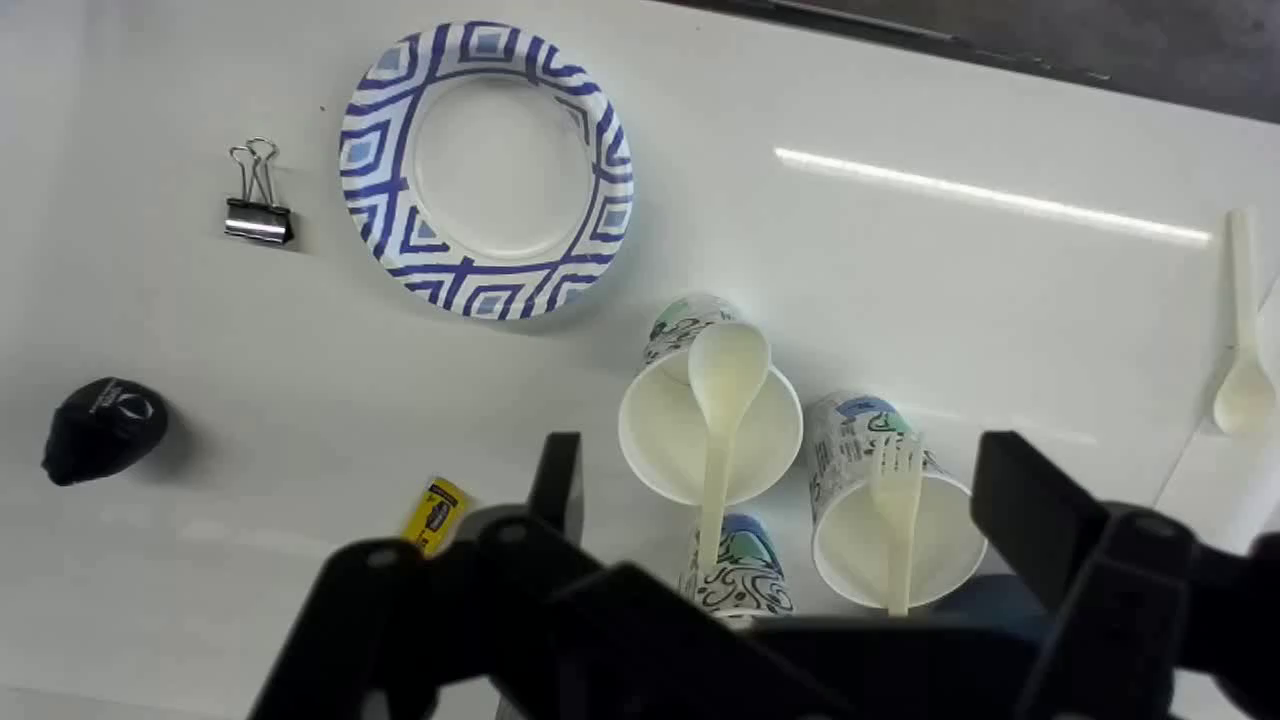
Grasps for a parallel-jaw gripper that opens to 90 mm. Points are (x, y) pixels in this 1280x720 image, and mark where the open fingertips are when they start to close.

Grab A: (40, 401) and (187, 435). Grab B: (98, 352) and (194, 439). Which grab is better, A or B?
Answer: A

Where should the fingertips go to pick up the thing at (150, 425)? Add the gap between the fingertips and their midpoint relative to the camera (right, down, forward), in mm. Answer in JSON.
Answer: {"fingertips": [[60, 381], [156, 467]], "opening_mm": 73, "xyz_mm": [-334, 38, 458]}

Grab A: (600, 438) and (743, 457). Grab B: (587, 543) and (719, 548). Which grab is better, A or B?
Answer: A

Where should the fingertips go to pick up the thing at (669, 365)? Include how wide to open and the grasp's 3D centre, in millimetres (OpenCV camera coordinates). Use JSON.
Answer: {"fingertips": [[596, 419], [746, 443]], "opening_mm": 76, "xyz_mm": [13, 34, 367]}

